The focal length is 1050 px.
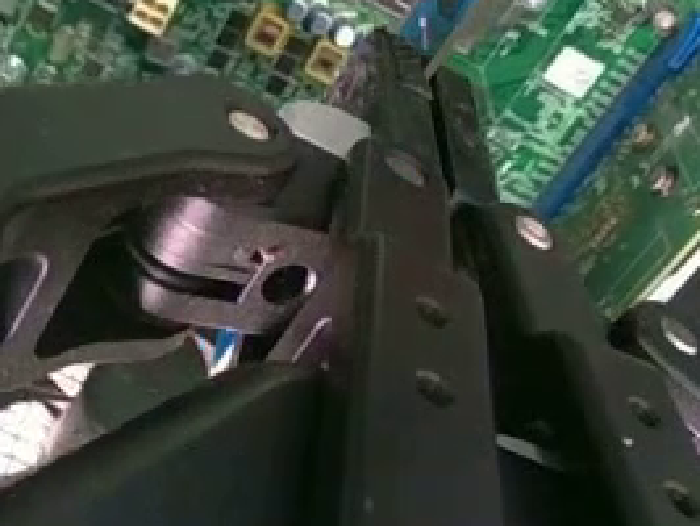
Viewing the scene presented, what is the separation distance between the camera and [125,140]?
0.334 feet

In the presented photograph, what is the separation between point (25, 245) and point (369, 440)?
0.037 m

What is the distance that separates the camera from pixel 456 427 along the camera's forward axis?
0.276 feet

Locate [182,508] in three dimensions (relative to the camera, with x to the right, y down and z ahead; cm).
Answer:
(-1.2, 1.7, 7.4)

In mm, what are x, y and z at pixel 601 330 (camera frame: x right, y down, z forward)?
(28, 7, 119)

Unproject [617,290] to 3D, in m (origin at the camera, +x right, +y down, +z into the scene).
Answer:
(0.064, 0.006, 0.254)

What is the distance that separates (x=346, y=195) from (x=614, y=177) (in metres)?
0.173

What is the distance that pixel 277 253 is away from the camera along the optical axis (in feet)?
0.395

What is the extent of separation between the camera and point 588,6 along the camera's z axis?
278mm

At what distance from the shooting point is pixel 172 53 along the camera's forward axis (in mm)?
288

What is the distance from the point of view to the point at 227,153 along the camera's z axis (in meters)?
0.109

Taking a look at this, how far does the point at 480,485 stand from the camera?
80 mm

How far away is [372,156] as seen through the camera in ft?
0.426

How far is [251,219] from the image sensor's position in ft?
0.379

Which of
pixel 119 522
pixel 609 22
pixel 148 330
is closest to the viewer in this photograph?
pixel 119 522

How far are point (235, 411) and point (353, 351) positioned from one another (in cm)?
1.1

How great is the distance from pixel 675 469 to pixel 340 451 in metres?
0.033

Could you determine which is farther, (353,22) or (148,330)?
(353,22)

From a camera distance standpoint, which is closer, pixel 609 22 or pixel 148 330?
pixel 148 330

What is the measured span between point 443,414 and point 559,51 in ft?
0.719

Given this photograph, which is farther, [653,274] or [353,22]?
[353,22]

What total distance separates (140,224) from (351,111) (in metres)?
0.051

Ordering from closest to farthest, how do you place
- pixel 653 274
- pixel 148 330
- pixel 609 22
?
pixel 148 330 < pixel 653 274 < pixel 609 22
